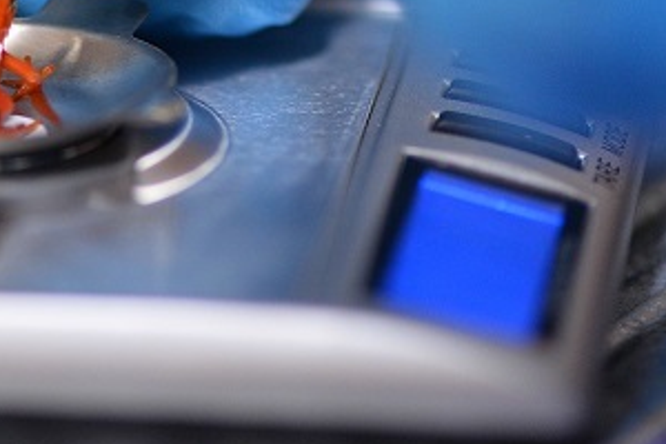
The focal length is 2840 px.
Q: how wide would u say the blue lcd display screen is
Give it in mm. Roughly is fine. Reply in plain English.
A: 12 millimetres, roughly.
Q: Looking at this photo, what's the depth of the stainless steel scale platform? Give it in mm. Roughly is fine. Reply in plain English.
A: Depth: 199 millimetres.
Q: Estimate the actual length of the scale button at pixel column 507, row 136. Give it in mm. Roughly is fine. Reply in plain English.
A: close to 12 millimetres
